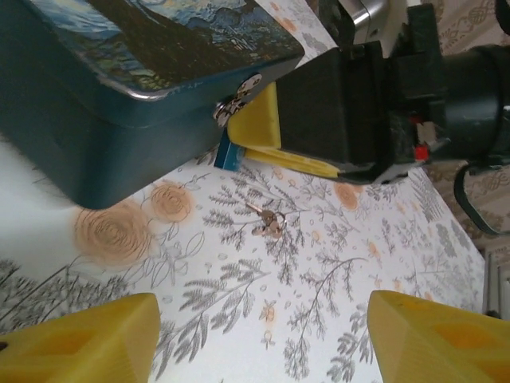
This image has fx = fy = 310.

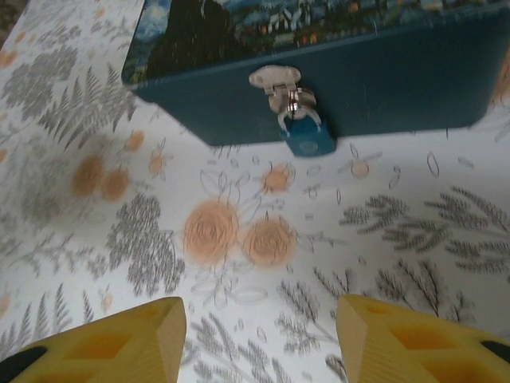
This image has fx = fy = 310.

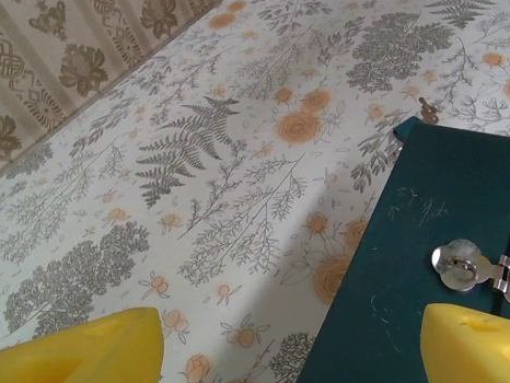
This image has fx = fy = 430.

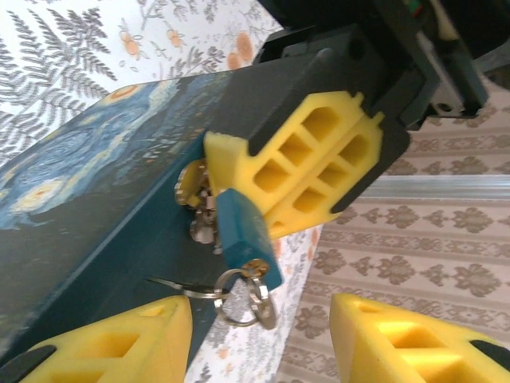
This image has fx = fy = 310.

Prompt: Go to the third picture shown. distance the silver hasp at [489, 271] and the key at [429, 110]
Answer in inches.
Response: about 10.8 in

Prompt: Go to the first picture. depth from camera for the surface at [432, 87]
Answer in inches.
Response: about 5.2 in

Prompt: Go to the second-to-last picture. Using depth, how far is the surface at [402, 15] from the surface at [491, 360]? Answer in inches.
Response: about 21.0 in

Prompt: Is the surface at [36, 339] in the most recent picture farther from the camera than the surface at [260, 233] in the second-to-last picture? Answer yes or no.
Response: no

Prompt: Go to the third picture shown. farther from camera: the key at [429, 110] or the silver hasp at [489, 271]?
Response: the key

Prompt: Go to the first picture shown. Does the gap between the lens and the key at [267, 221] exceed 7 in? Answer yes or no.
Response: yes

